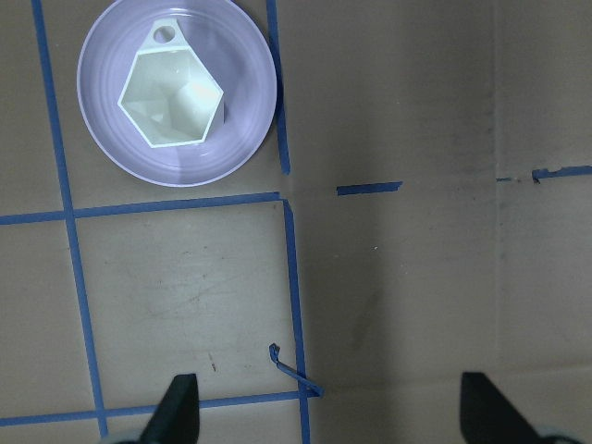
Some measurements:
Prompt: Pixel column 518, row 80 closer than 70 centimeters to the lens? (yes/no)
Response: Yes.

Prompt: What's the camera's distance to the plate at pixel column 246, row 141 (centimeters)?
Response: 45.6 centimeters.

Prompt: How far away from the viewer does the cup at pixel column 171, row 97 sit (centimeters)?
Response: 44.8 centimeters.

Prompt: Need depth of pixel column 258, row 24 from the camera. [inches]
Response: 17.6 inches.

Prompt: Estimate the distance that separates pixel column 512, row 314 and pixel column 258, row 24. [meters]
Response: 0.439 meters.

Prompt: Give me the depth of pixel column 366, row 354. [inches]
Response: 20.1 inches.

